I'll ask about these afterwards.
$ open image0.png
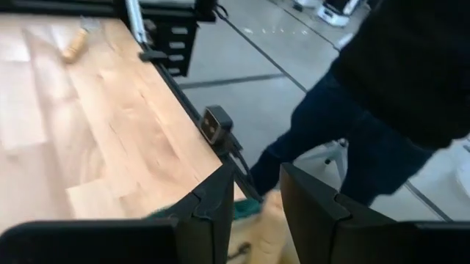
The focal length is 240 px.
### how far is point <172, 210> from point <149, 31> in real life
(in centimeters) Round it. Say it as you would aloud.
seventy centimetres

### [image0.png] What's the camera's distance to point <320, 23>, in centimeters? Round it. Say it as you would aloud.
four hundred fifty-seven centimetres

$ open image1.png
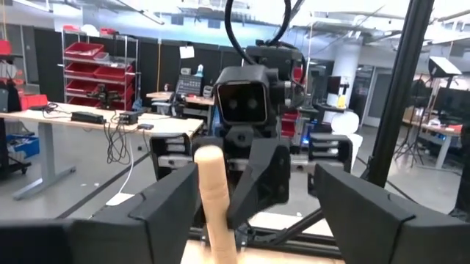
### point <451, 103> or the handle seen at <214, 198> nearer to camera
the handle seen at <214, 198>

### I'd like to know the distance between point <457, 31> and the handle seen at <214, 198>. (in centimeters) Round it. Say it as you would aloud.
six hundred twenty-two centimetres

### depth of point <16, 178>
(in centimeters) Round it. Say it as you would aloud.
two hundred fifty centimetres

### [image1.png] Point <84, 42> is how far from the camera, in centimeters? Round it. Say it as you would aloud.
four hundred forty-five centimetres

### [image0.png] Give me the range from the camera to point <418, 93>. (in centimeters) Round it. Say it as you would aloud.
fifty centimetres

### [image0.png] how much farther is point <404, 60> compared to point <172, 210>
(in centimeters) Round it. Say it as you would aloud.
forty-three centimetres

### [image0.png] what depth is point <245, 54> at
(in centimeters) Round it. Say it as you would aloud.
two hundred sixty-four centimetres

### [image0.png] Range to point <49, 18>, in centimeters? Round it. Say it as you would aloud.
fifty centimetres

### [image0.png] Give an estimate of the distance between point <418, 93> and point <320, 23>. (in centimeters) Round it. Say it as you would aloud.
four hundred seventy-two centimetres

